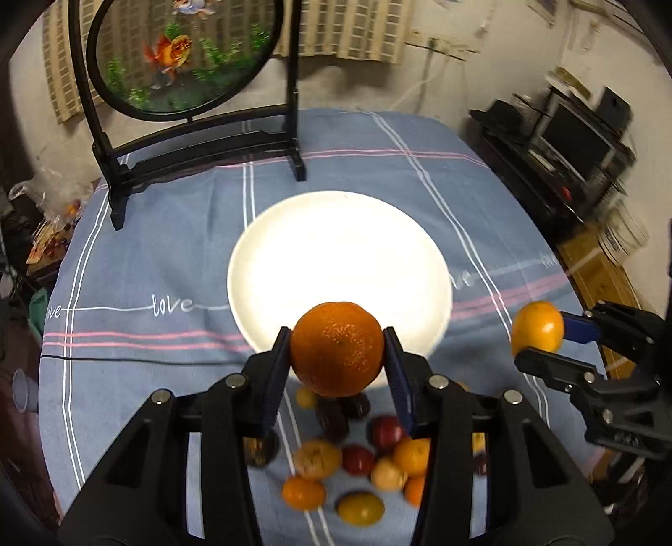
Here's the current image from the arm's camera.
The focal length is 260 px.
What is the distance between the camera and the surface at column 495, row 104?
0.865 m.
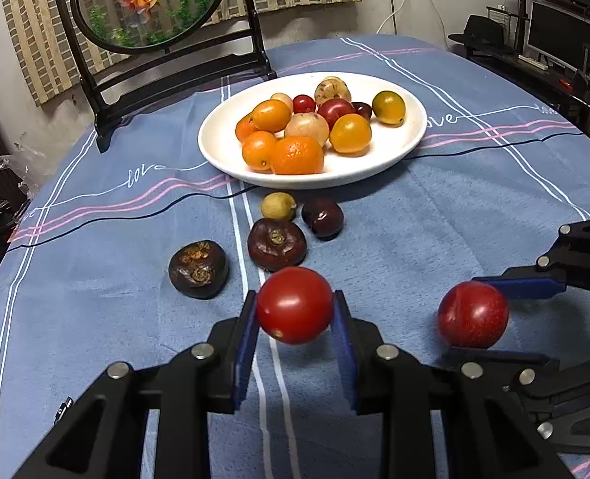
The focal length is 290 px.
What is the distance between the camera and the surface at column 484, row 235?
0.190 m.
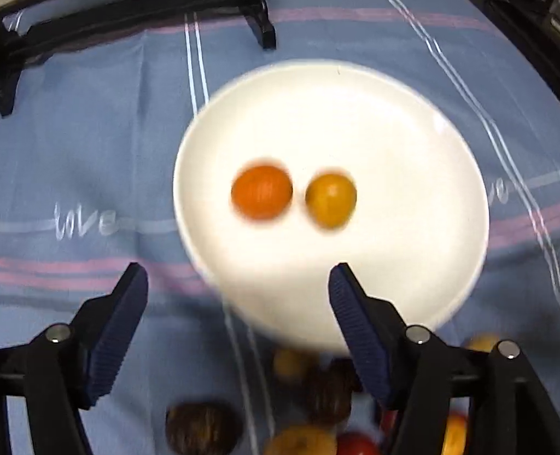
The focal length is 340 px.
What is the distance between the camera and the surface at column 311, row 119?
0.297 m.
